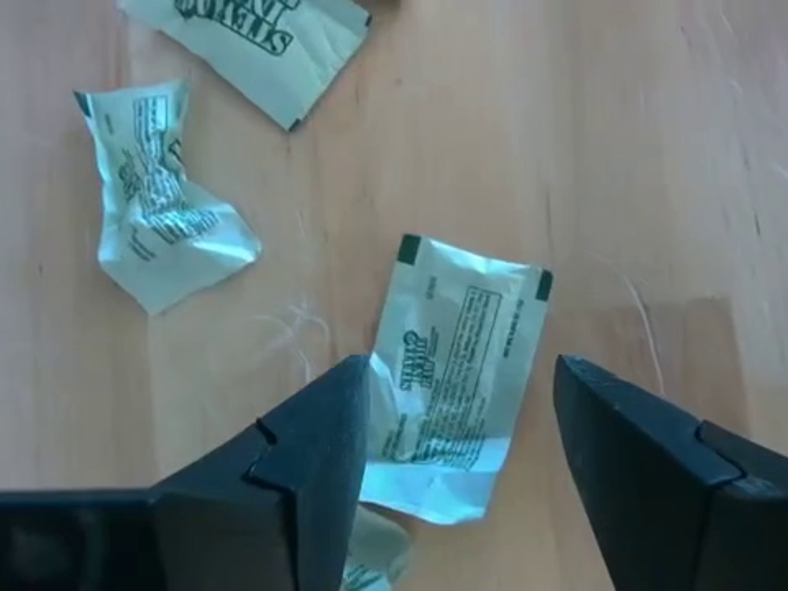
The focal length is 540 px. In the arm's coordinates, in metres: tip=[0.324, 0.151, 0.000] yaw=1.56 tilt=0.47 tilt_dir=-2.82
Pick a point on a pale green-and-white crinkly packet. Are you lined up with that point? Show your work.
Pale green-and-white crinkly packet: at (279, 46)
Going straight down, the gripper lands at: (478, 381)
Offset right in the image ≈ -0.045 m
Offset up in the image ≈ 0.078 m
Image right, in the arm's axes = (cos(yaw), sin(yaw)) = (cos(1.56), sin(1.56)) = (0.011, 1.000)
Image up, in the arm's axes = (-sin(yaw), cos(yaw)) = (-1.000, 0.011)
Move = offset right × image right + offset up × image up = -0.045 × (0.011, 1.000) + 0.078 × (-1.000, 0.011) = (-0.078, -0.044) m
New position = tip + move = (0.324, 0.151) + (-0.078, -0.044) = (0.246, 0.107) m
Distance to move = √((-0.078)² + (-0.044)²) = 0.090 m
Lined up (within 0.02 m)? 0.090 ≥ 0.02, so no
